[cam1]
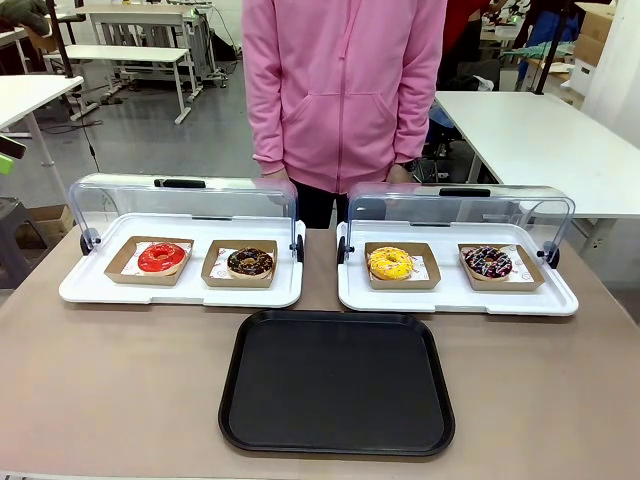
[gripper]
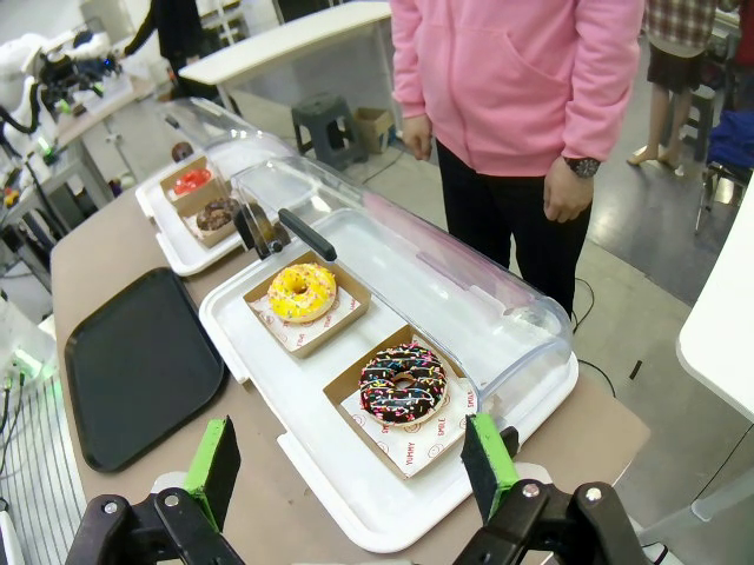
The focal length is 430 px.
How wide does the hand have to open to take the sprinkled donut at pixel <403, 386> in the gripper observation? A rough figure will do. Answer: Approximately 10 cm.
